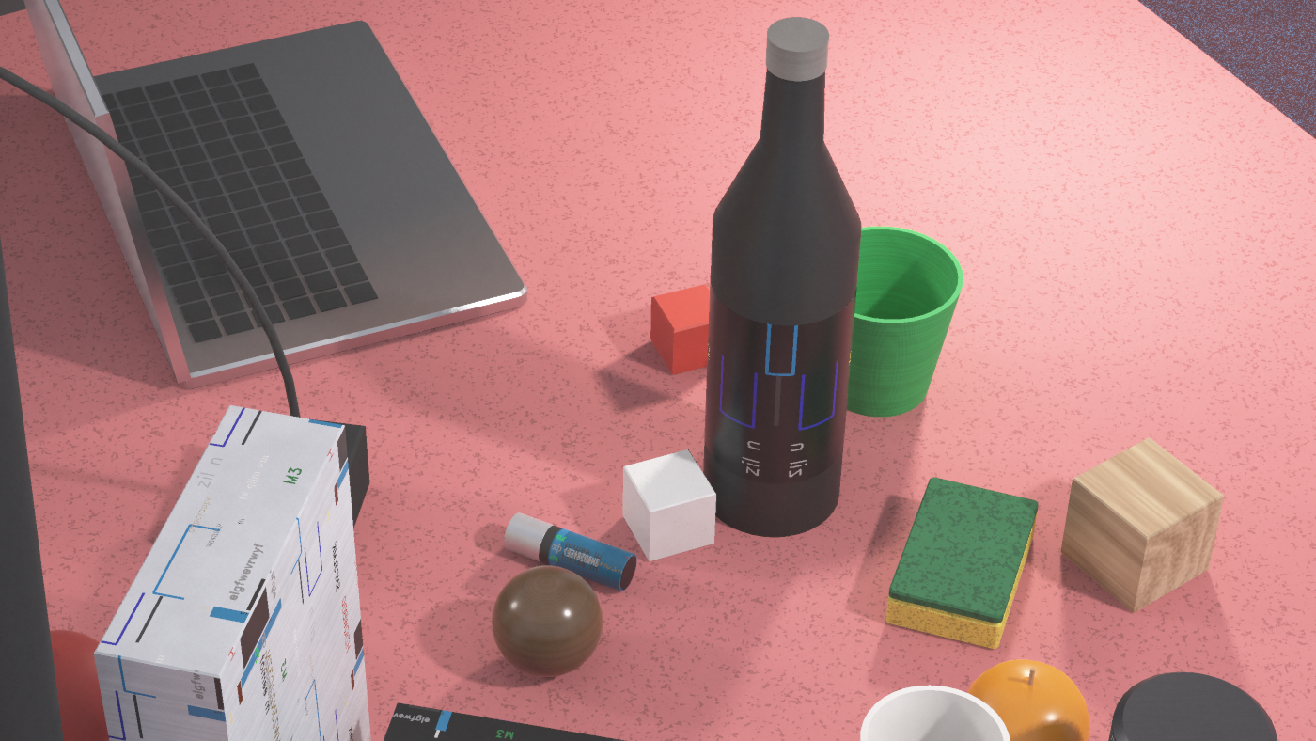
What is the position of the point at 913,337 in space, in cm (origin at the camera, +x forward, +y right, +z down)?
(146.9, 14.1, -1.8)

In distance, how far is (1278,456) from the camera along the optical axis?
150.0cm

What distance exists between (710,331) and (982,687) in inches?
9.37

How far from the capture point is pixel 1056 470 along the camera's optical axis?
148.8 centimetres

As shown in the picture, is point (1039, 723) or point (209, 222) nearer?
point (1039, 723)

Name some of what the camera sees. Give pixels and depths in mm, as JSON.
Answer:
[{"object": "sponge", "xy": [962, 562], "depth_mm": 1395}, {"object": "cube", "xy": [1141, 524], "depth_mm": 1376}]

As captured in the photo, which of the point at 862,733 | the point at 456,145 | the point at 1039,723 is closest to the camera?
the point at 862,733

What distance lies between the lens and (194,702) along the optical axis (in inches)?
42.30

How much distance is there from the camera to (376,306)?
1569 mm

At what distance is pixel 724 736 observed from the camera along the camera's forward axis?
1.33m

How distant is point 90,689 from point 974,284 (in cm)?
60.6

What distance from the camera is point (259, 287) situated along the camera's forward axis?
1579 mm

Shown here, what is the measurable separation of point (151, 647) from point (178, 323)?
1.669ft

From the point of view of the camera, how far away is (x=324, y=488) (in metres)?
1.16

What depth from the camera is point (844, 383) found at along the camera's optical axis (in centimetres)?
139.9

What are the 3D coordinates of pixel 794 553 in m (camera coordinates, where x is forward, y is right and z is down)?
(1.435, 0.074, 0.099)

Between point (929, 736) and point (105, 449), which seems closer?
point (929, 736)

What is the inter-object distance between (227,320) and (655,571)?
0.32m
